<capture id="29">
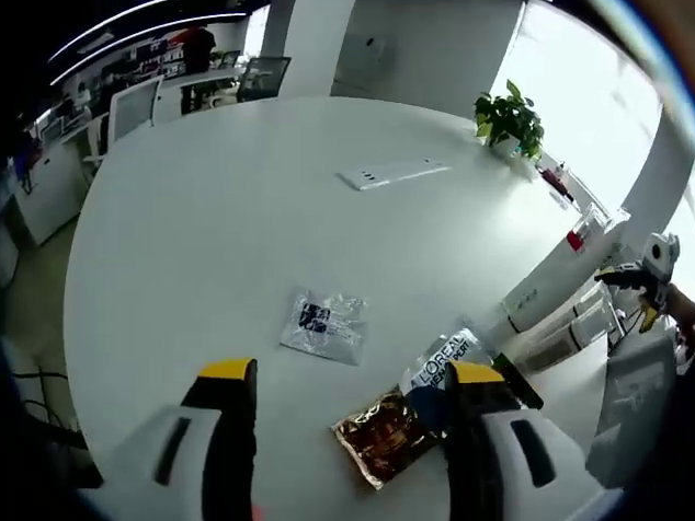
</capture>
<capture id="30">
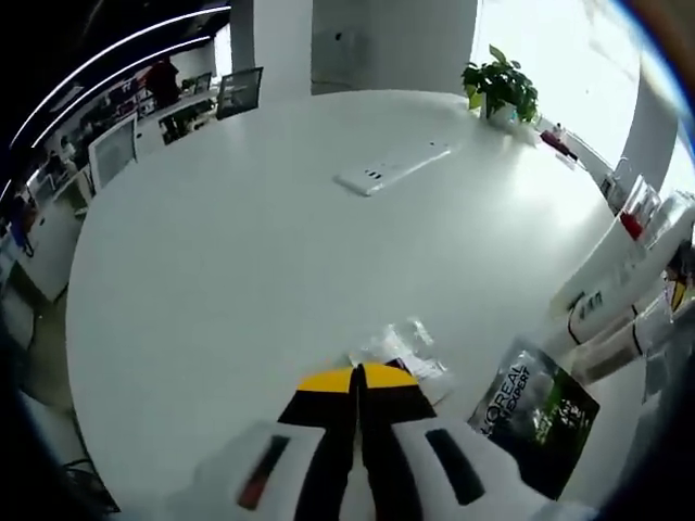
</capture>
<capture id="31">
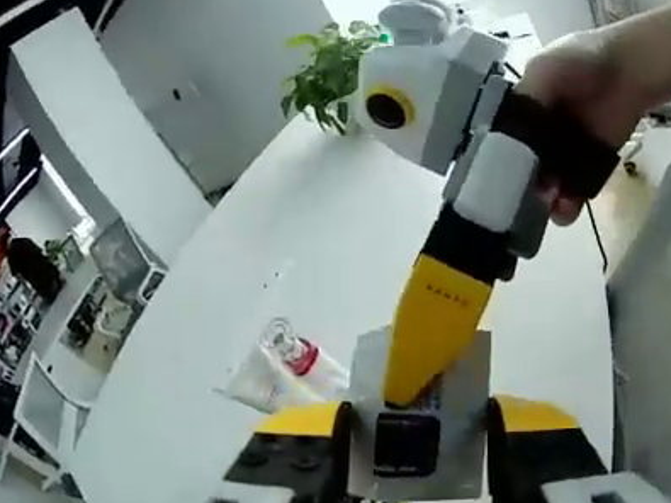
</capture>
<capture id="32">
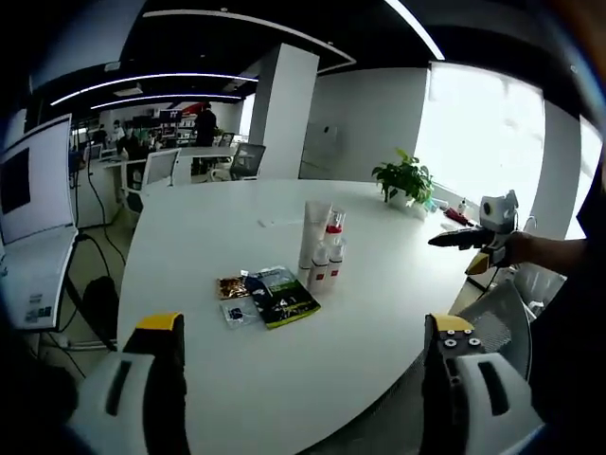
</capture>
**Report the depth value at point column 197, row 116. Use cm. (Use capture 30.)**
about 185.8 centimeters

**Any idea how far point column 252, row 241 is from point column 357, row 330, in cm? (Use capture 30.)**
about 12.8 centimeters

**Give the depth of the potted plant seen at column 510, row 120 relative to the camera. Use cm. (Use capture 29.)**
about 62.1 centimeters

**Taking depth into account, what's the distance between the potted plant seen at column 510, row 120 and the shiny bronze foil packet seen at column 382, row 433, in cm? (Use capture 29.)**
about 104.3 centimeters

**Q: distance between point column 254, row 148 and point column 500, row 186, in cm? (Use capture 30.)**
about 42.8 centimeters

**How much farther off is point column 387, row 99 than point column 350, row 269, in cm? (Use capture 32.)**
about 186.8 centimeters

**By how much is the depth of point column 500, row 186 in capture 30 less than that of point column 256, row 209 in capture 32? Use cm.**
46.8 centimeters

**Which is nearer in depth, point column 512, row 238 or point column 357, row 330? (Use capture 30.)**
point column 357, row 330

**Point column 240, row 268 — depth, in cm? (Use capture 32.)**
about 44.7 centimeters

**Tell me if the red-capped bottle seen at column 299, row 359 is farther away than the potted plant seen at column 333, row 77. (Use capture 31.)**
nope

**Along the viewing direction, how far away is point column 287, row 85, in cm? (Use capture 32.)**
about 244.5 centimeters

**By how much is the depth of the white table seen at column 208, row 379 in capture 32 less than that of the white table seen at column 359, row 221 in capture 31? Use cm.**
51.4 centimeters

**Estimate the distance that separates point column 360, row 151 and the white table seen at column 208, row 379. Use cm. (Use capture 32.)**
about 327.7 centimeters

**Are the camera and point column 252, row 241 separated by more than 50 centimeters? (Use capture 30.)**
nope

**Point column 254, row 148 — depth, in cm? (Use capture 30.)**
about 34.5 centimeters

